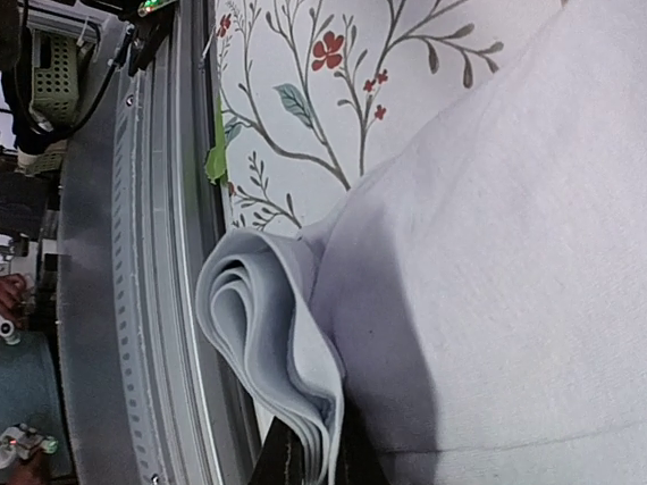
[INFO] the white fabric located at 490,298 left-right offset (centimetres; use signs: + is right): +2.8
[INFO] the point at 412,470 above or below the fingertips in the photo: below
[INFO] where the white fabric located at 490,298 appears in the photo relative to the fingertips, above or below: above
